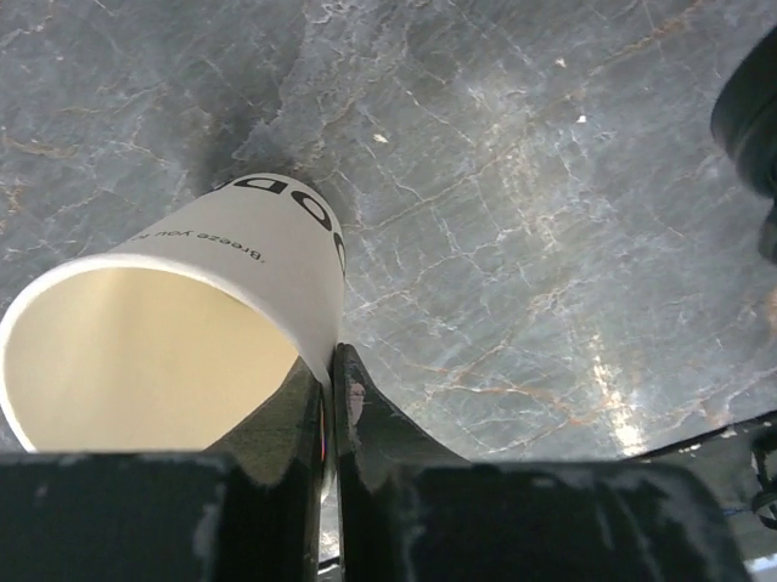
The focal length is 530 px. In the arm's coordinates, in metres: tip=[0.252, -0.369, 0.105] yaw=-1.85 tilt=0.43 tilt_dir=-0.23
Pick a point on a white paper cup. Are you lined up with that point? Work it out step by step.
White paper cup: at (157, 333)
Going straight down, the gripper lands at: (334, 241)
Error right in the picture ≈ -0.058 m
Error up in the picture ≈ -0.008 m
Picture right, in the arm's axes = (cos(yaw), sin(yaw)) = (cos(-1.85), sin(-1.85)) = (-0.276, -0.961)
Picture up, in the arm's axes = (-sin(yaw), cos(yaw)) = (0.961, -0.276)
Move = error right · picture right + error up · picture up = -0.058 · (-0.276, -0.961) + (-0.008) · (0.961, -0.276) = (0.008, 0.058) m
Goal = tip + move = (0.252, -0.369) + (0.008, 0.058) = (0.260, -0.311) m
Length of the move = √(0.008² + 0.058²) = 0.059 m
Lined up (within 0.02 m)? 0.059 ≥ 0.02, so no
